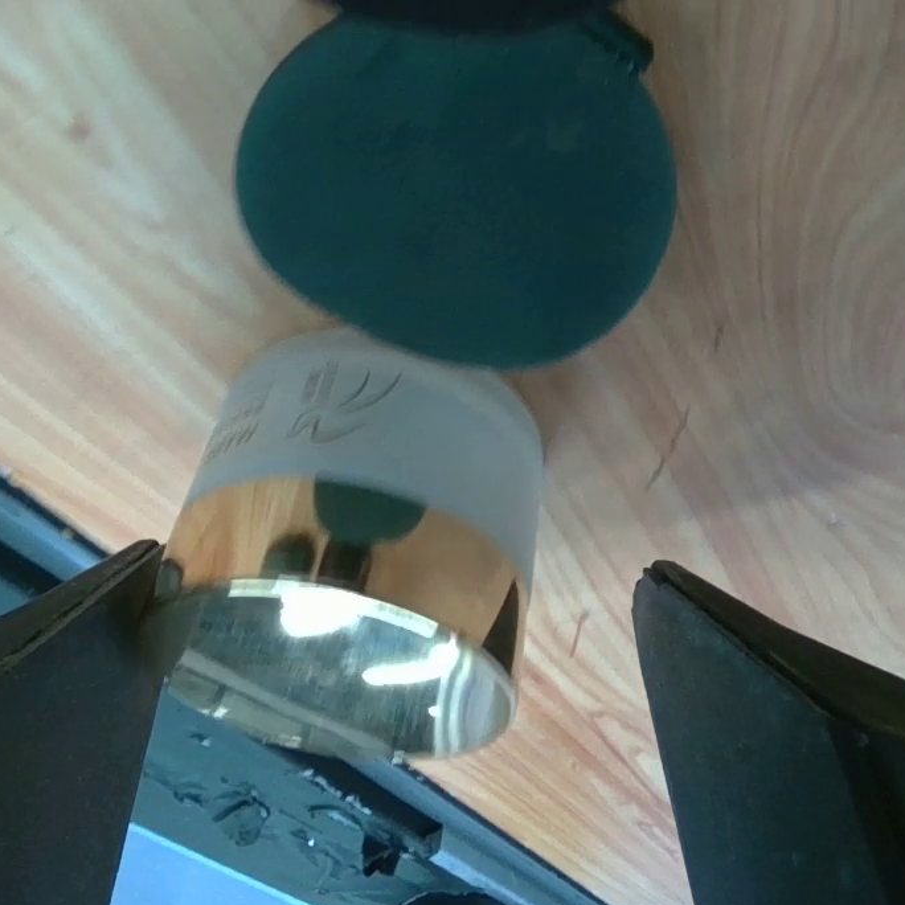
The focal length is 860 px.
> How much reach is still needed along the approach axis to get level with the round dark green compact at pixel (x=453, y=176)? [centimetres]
0.6
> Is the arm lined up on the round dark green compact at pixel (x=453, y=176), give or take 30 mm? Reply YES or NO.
NO
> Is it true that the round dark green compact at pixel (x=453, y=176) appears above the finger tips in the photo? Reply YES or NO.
YES
